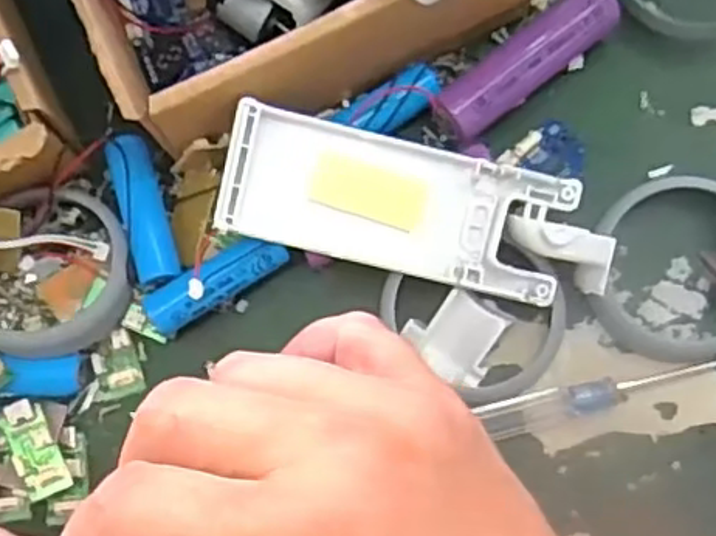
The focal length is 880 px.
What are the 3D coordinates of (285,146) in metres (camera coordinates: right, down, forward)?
(-0.022, -0.035, 0.273)

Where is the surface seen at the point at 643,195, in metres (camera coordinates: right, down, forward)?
(0.091, -0.022, 0.288)

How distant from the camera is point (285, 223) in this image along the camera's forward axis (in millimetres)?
276

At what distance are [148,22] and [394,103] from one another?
90 mm

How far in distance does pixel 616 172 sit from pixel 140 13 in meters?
0.169

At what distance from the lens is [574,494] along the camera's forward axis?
271 mm

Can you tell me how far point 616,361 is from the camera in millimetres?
279

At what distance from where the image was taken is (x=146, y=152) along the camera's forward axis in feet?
0.970

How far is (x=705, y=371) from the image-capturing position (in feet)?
0.908

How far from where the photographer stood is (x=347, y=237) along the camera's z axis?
281mm

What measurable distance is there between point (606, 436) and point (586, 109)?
0.109 meters

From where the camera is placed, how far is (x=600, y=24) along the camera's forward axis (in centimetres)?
29.6

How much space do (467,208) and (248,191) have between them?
0.222ft

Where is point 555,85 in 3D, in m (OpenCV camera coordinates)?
(0.066, -0.059, 0.306)

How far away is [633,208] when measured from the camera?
11.50 inches

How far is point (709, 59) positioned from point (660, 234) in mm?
63

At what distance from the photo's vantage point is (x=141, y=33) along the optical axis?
31.3 cm

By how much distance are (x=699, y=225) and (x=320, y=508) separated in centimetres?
18.3
